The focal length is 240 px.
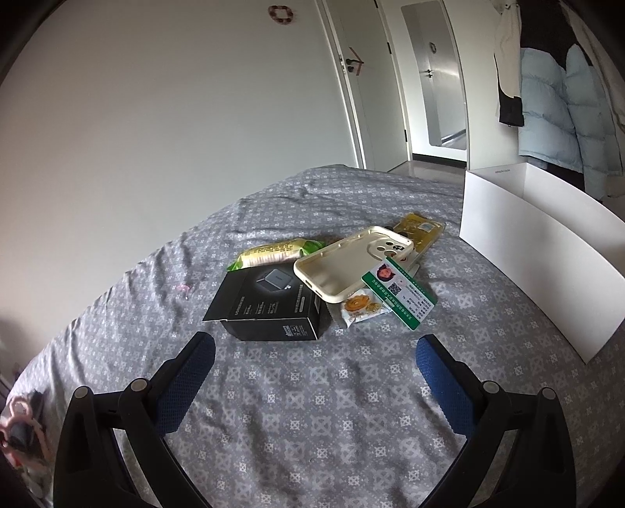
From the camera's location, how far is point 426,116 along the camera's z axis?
1.780 m

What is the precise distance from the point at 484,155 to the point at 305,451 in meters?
1.669

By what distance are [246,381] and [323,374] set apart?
0.087 m

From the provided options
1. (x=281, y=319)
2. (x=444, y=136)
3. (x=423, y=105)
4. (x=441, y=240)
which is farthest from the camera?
(x=444, y=136)

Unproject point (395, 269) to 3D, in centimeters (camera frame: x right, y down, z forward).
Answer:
(9.9, 0.7, 27.7)

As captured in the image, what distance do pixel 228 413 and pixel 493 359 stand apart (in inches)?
11.01

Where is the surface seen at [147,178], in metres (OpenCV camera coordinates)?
(-0.765, -0.391, 0.874)

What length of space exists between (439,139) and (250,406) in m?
2.638

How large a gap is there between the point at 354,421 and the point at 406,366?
7.2 cm

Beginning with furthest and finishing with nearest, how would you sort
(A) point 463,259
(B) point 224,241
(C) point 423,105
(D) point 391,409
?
(C) point 423,105 → (B) point 224,241 → (A) point 463,259 → (D) point 391,409

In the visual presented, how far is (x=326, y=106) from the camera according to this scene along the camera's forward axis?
1.360 meters

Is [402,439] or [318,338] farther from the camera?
[318,338]

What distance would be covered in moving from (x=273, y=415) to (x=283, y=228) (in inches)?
13.66

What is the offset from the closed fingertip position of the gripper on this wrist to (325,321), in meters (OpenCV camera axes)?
(0.014, 0.033, 0.150)

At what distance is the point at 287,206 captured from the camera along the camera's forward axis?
0.543 metres

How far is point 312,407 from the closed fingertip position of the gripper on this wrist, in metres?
0.122

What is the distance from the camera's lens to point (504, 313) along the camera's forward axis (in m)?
0.210

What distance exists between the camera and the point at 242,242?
0.467 metres

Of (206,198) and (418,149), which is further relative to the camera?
(418,149)

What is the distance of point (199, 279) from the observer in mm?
407

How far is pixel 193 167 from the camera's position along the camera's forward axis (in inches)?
39.62

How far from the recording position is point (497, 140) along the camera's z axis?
3.205 ft

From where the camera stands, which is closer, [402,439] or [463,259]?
[402,439]

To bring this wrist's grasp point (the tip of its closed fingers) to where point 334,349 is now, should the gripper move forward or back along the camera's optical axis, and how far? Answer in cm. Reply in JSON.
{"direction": "forward", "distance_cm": 11.3}

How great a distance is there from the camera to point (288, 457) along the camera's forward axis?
16.3 cm

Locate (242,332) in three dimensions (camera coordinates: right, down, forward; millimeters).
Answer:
(-83, 82, 270)

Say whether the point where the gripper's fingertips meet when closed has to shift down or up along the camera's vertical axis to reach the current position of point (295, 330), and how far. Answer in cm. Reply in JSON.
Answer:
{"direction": "down", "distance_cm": 3.6}
